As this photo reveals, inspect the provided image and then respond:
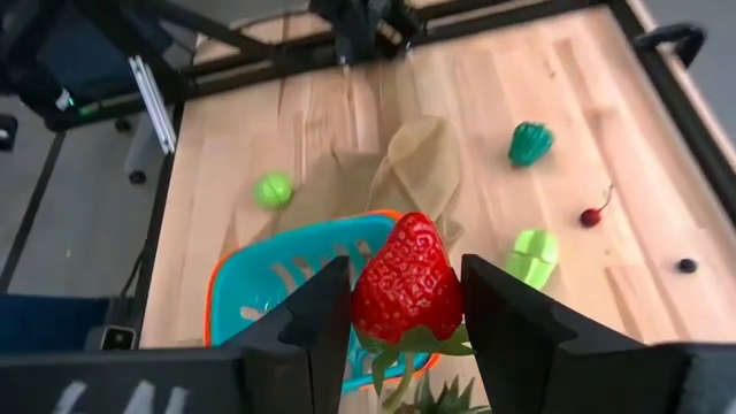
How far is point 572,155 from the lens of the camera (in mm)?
473

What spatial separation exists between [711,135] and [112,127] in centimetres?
245.3

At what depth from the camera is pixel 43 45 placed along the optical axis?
0.667m

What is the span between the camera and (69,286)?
1.610 metres

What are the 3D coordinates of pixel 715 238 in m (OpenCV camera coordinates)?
(0.366, 0.033, 0.396)

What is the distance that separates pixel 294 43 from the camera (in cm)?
65.3

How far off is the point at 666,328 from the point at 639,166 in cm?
19.0

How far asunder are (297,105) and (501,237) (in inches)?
15.13

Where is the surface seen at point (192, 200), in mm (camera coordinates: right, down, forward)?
(-281, -12, 573)

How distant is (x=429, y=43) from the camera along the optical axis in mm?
611

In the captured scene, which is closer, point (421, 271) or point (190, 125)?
point (421, 271)

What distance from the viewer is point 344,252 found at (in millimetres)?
436

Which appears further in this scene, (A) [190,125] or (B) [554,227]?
(A) [190,125]

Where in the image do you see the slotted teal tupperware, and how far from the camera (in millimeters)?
[288,276], 455 millimeters

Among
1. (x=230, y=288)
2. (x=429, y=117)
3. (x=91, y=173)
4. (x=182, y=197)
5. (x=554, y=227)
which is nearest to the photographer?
(x=230, y=288)

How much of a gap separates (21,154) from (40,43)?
2026 mm

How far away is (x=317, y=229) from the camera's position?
15.10 inches

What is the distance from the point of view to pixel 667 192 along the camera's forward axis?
16.85 inches
